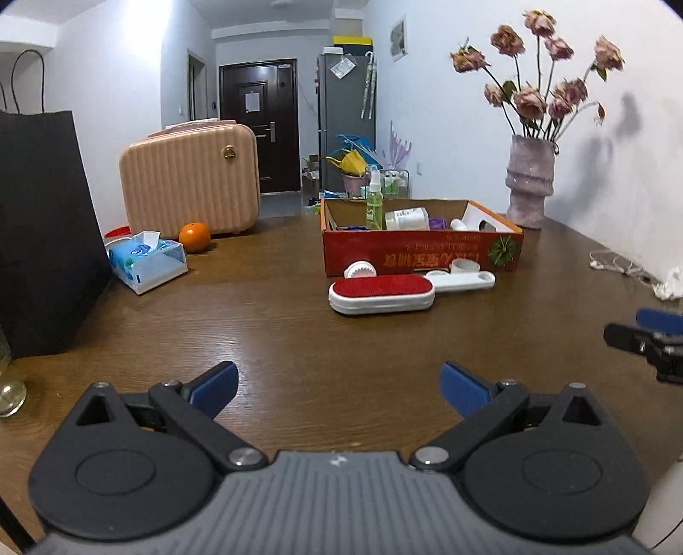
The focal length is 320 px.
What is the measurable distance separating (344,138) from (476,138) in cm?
165.8

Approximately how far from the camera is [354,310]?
372 mm

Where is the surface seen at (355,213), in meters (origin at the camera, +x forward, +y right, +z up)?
(0.657, 0.033, 0.148)

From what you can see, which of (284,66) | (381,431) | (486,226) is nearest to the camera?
(381,431)

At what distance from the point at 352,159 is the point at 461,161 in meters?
1.425

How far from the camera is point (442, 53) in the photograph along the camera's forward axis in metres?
1.373

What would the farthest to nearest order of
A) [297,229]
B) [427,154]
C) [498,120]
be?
[427,154]
[498,120]
[297,229]

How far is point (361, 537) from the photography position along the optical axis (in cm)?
3.7

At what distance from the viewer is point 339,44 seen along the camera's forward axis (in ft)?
8.553

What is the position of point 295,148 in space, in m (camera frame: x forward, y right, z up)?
(4.573, -0.680, 2.087)

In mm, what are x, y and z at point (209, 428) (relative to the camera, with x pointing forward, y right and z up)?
(66, -31, -34)

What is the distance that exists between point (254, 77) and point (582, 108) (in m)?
4.675

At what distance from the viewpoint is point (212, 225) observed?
0.631 m

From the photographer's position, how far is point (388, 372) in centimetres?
29.4

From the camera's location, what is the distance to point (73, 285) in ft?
1.139

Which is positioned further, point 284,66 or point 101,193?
point 284,66

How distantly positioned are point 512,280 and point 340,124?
9.648 feet

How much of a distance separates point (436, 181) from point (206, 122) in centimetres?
147.5

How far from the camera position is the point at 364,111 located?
287.7 cm

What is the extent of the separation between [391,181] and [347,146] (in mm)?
1041

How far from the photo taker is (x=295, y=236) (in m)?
0.640

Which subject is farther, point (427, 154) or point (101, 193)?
point (101, 193)

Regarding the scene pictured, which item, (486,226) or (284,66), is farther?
(284,66)
